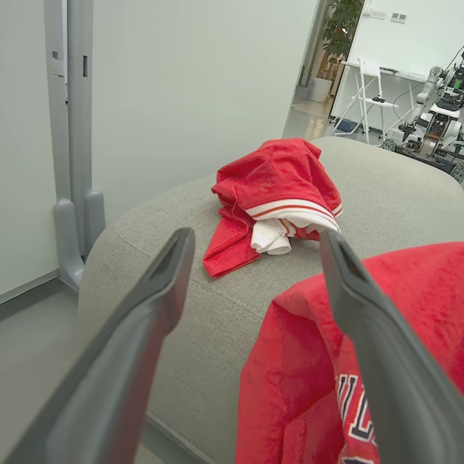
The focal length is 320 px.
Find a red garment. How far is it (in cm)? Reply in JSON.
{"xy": [273, 187], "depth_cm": 36.1}
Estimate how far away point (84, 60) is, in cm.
53.6
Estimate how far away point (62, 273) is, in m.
0.647
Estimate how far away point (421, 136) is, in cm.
241.2
